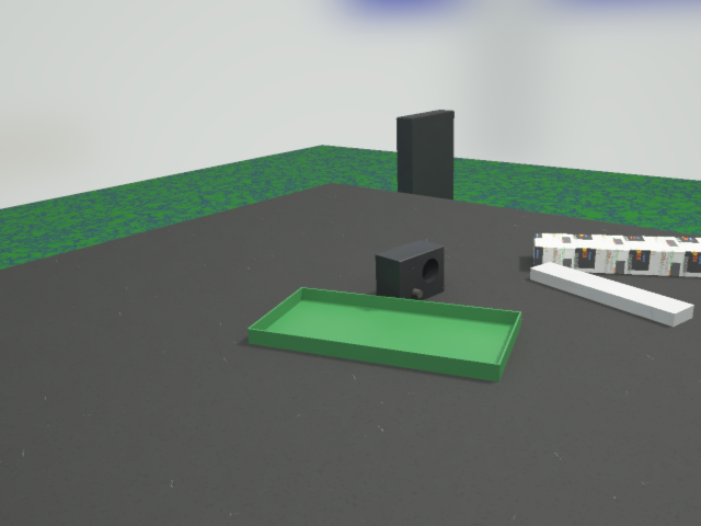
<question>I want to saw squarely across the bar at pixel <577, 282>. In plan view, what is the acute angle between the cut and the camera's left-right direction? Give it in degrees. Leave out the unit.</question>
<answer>34</answer>
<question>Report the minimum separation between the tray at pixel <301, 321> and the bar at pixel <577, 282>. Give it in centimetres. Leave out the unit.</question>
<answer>10.2</answer>
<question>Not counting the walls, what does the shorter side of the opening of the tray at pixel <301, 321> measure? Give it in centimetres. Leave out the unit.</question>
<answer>10.5</answer>
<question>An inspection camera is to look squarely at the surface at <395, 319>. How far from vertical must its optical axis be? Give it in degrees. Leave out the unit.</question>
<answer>0</answer>
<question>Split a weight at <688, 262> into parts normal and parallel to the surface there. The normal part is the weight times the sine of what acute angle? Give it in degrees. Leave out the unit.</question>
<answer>0</answer>
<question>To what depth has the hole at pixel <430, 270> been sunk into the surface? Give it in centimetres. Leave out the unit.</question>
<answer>1.3</answer>
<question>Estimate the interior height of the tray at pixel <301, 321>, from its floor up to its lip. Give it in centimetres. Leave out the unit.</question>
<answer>1.3</answer>
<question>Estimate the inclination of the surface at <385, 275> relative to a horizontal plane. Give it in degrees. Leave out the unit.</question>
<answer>90</answer>
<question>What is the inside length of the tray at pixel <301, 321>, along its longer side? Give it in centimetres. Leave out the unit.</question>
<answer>22.0</answer>
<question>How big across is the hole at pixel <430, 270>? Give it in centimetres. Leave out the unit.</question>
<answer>2.5</answer>
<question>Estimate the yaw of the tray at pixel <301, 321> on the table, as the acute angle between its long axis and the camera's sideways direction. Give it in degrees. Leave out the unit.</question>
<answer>22</answer>
